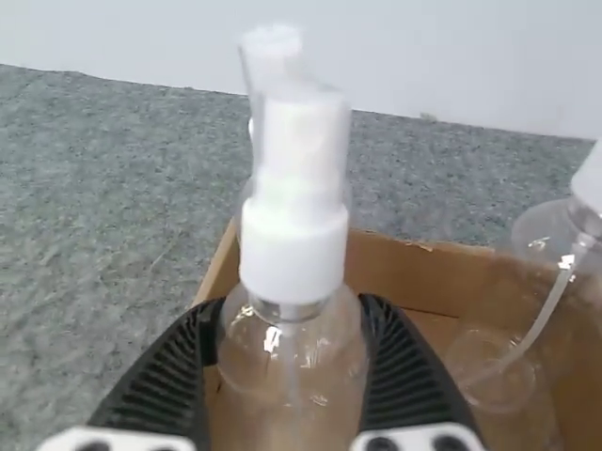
Operator: When you look at this photo, can you tell me which of the two, point column 94, row 271 or point column 191, row 20, is positioned farther away from the camera that took it?
Robot: point column 191, row 20
Operator: Point column 517, row 165 is how far from the camera?
Robot: 0.295 meters
Operator: depth from camera for point column 124, row 131
Robot: 0.312 meters
Operator: Identify whichever of point column 496, row 143 and point column 72, row 242 lies farther from the camera.
Robot: point column 496, row 143
